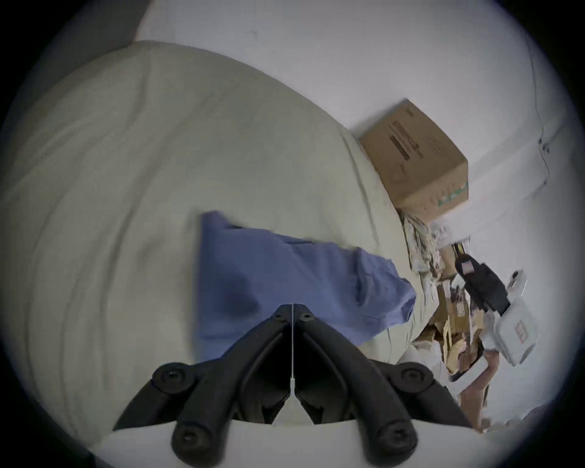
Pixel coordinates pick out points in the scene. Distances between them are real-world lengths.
| est. distance the point at (416, 154) to the point at (204, 131) | 100 centimeters. |
| the point at (259, 102) depth from viewpoint | 39 centimeters. |
| the point at (320, 325) z-depth | 8 centimeters. |
| farther from lens, the point at (416, 154) or the point at (204, 131) | The point at (416, 154). |
| the point at (203, 246)/the point at (262, 83) closer to camera | The point at (203, 246). |
| the point at (232, 305) camera depth | 15 centimeters. |
| direct distance the point at (232, 305)–the point at (262, 83) | 73 centimeters. |
